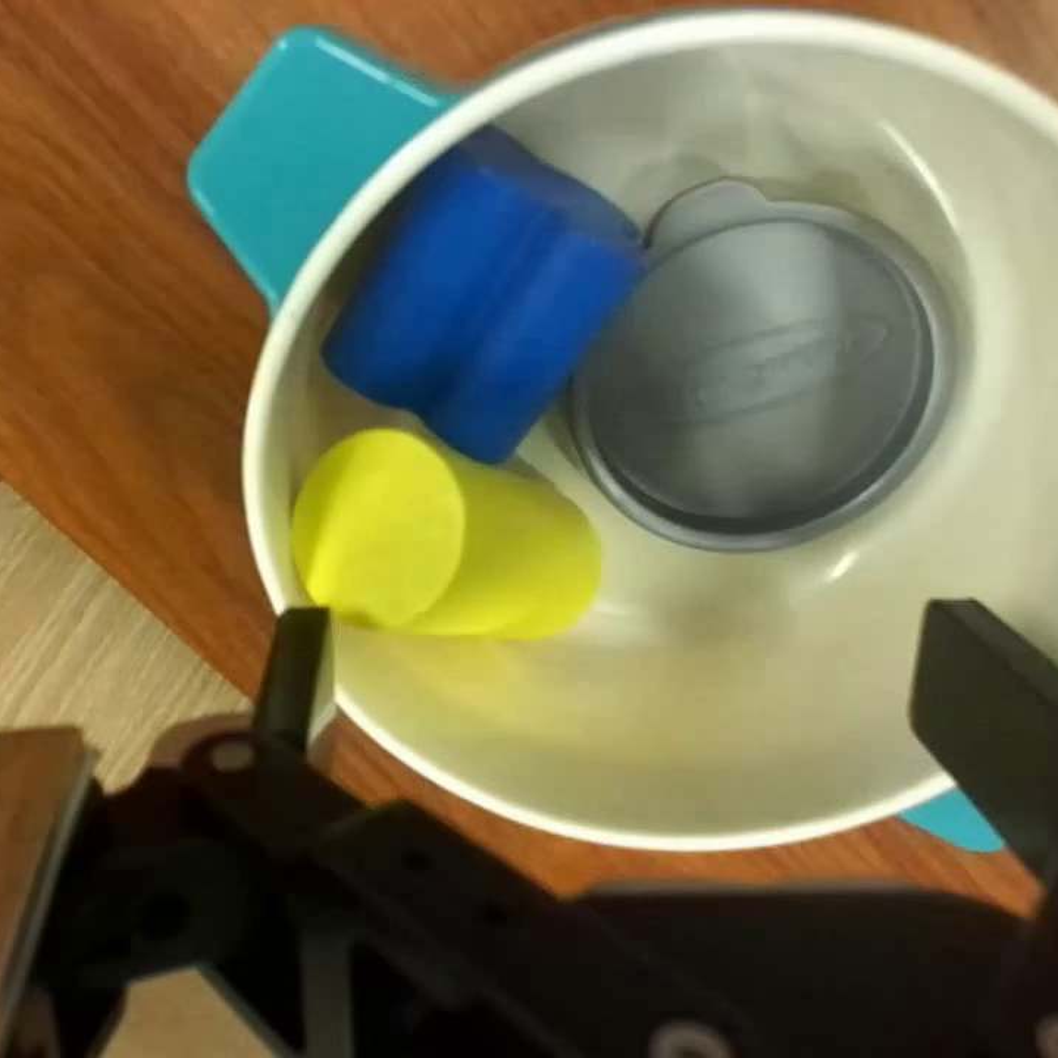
When the grey lid is moved to the teal handle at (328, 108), does it go right or left in the photo? Format: JSON
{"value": "left"}

Picture-wise, is the grey lid up or down from the teal handle? Format: JSON
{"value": "down"}

I need to know whether the teal handle is too wide for fingers that open to 40 mm. Is it? Format: JSON
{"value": false}

